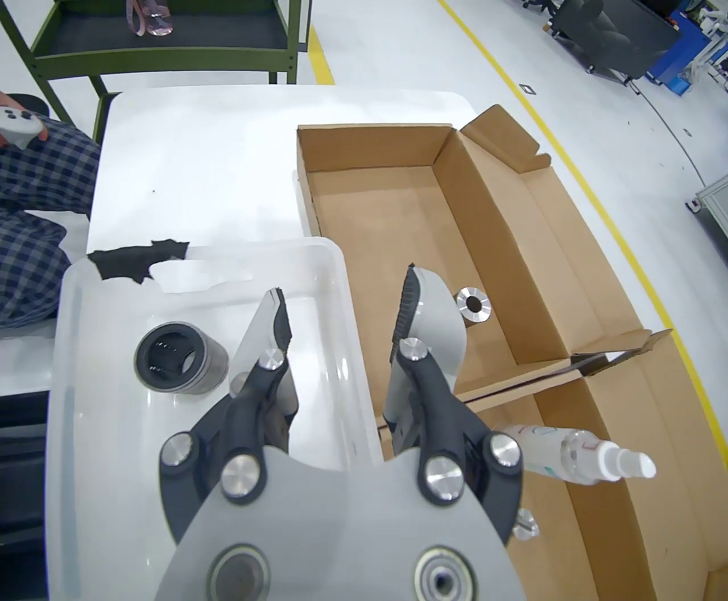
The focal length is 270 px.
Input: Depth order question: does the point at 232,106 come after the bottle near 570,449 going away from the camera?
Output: yes
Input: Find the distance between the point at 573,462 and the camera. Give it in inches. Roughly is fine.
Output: The depth is 7 inches.
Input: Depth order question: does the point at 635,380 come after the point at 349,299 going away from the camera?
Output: yes
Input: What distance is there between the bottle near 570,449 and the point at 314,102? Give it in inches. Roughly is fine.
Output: approx 21 inches
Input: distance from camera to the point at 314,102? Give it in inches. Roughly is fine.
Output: 17 inches, roughly.
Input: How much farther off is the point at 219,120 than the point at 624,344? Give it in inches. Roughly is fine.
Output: It's 4 inches farther away.
